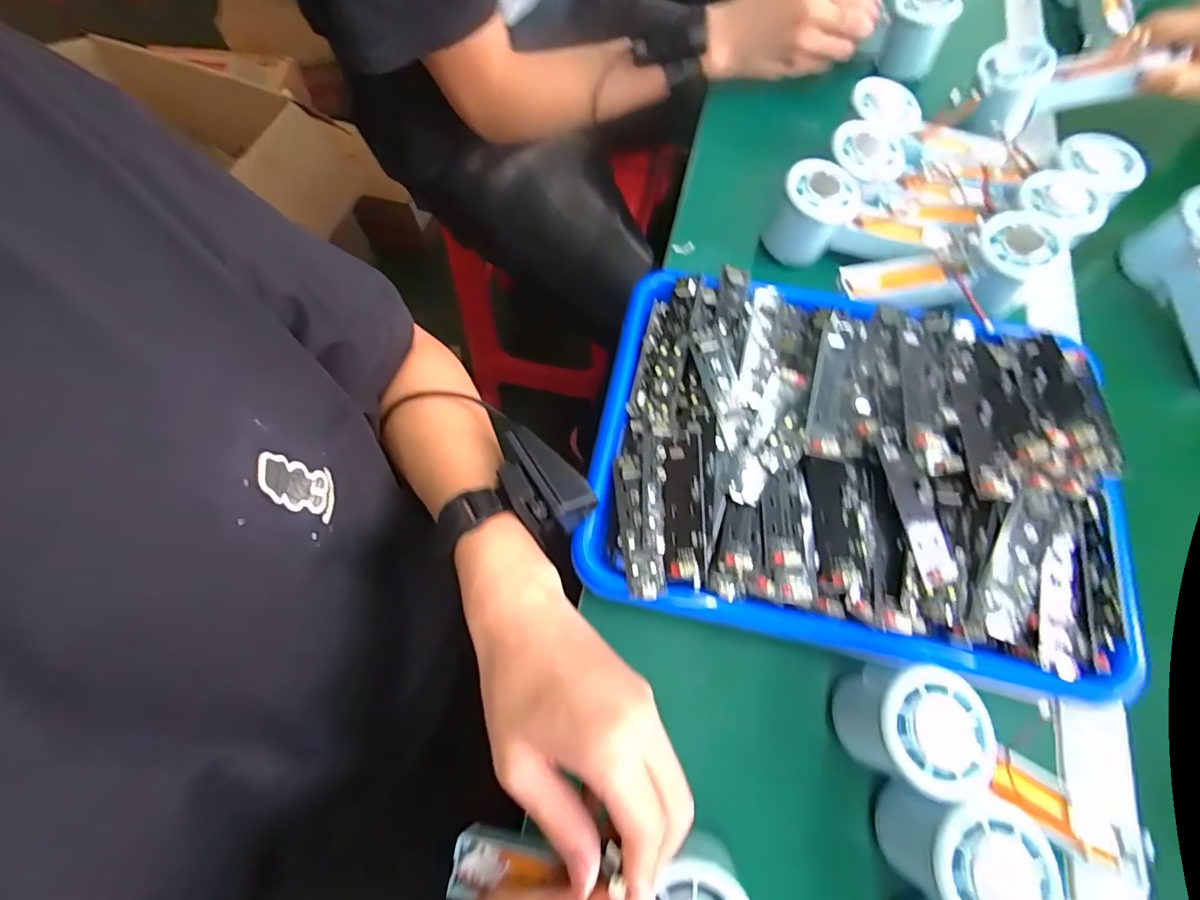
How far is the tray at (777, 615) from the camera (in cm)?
33.3
